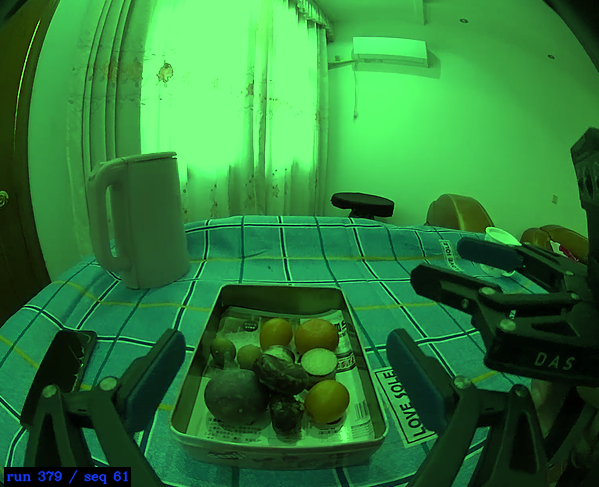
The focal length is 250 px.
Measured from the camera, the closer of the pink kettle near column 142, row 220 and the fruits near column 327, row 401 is the fruits.
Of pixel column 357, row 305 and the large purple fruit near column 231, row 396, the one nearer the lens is the large purple fruit near column 231, row 396.
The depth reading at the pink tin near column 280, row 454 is 4 in.
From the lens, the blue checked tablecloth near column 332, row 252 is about 19 in away.
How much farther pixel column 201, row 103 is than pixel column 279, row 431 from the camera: 35 in.
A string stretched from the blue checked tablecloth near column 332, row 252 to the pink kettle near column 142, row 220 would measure 14 in.
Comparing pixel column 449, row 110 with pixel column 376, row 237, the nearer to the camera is pixel column 376, row 237.
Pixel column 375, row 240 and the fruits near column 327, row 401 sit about 15 in from each other.
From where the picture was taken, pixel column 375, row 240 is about 20 in away.
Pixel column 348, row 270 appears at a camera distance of 17 in.
